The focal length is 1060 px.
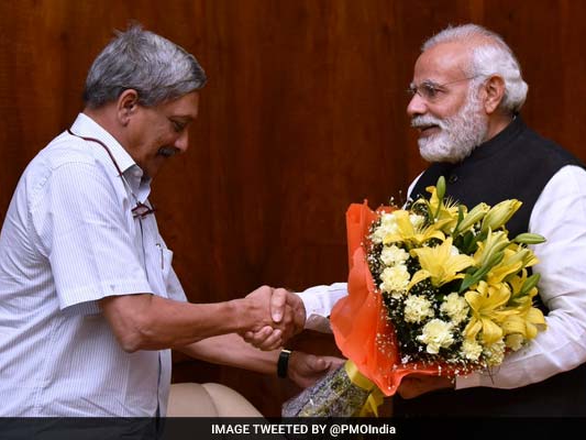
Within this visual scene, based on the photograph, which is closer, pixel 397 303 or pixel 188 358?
pixel 397 303

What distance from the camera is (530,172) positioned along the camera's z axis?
301 centimetres

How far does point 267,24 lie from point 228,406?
66.8 inches

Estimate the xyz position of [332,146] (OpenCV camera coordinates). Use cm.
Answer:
(18, -33, 487)

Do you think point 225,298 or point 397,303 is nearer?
point 397,303

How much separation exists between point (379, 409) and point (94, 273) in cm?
213

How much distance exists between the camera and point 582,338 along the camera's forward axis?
2801 millimetres

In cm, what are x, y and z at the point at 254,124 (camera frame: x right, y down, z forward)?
(-17, -43, 479)

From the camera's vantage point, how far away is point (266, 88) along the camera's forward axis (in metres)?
4.81

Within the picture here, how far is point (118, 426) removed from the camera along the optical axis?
2811 millimetres

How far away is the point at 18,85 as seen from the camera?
400cm

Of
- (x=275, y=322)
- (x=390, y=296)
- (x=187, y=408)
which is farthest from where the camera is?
(x=187, y=408)

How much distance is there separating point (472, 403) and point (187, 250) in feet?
6.32

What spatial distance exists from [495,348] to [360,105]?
2.38m

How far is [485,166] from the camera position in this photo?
315 cm

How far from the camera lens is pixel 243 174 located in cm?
479

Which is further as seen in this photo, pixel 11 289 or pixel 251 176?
pixel 251 176

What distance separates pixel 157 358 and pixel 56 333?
36cm

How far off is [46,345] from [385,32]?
2.61m

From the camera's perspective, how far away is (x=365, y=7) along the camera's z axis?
15.9 ft

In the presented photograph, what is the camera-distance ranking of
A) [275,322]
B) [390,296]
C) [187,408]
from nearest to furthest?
[390,296]
[275,322]
[187,408]

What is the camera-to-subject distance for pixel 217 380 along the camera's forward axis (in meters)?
4.79

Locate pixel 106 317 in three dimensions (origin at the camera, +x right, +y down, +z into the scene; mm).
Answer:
(-477, 249, 2720)
